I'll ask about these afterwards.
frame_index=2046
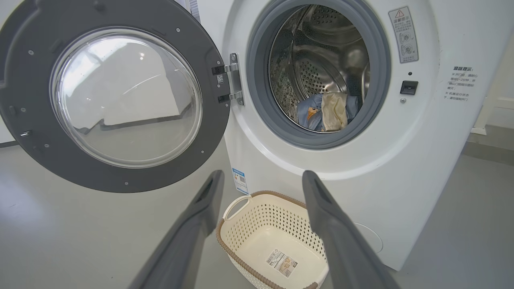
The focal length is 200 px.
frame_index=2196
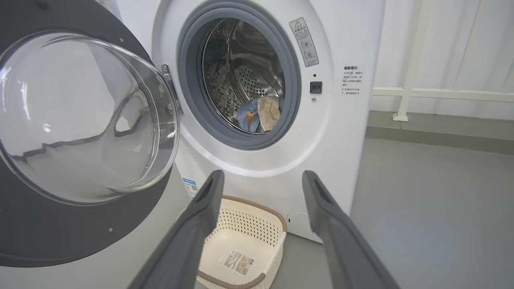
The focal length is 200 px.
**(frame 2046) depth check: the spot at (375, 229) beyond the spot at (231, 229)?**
Nope.

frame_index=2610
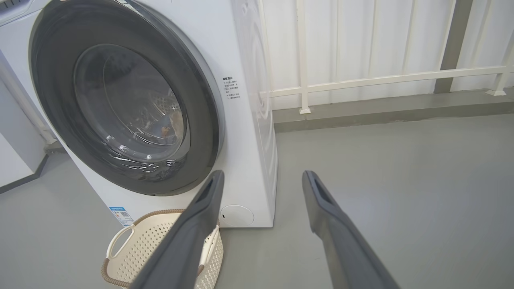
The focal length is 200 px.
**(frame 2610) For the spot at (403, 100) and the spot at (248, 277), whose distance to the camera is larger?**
The spot at (403, 100), I'd say.

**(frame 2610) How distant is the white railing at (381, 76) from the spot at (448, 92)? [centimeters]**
The distance is about 38.6 centimeters.

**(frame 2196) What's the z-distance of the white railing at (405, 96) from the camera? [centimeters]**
Its depth is about 79.2 centimeters.

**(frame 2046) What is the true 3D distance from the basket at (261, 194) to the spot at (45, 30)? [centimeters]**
I get 55.7 centimeters.

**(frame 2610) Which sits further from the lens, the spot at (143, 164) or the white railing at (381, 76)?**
The white railing at (381, 76) lies farther out.

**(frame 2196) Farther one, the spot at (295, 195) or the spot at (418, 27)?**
The spot at (418, 27) is further away.

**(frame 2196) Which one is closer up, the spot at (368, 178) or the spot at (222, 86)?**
It's the spot at (222, 86).

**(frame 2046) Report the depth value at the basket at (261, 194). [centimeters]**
Its depth is about 57.8 centimeters.

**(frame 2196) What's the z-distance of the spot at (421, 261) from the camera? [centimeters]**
45.8 centimeters, roughly.

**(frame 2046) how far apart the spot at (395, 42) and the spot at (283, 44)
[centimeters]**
35.6 centimeters

